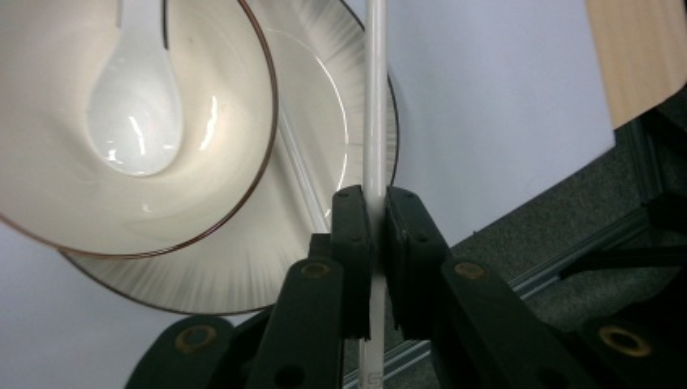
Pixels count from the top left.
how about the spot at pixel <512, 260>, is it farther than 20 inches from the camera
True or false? True
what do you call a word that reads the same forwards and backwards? it's called a palindrome.
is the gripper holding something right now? yes, it is
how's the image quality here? a bit soft and dim
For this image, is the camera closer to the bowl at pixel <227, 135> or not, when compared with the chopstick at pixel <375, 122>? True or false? False
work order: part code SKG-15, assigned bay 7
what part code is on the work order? the part code is SKG-15.
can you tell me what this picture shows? a black gripper holds a thin pale stick beside a plate and a bowl with a white spoon in it, all on a white surface.
